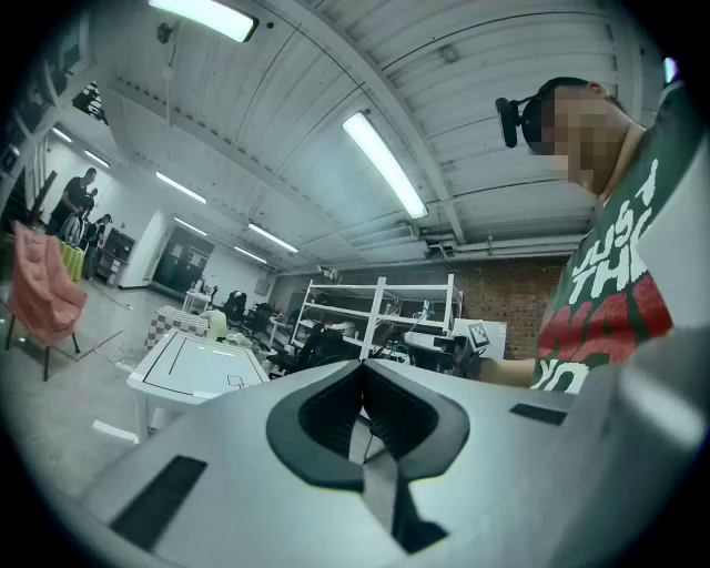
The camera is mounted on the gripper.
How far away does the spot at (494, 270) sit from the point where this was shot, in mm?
~2015 mm.

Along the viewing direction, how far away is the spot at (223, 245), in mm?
~4652 mm.

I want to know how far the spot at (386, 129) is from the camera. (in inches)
~48.7 in.

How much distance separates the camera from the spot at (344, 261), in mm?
~4441 mm.

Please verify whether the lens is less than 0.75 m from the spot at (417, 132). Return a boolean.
False

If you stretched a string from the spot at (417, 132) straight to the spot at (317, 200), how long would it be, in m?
~1.833 m.

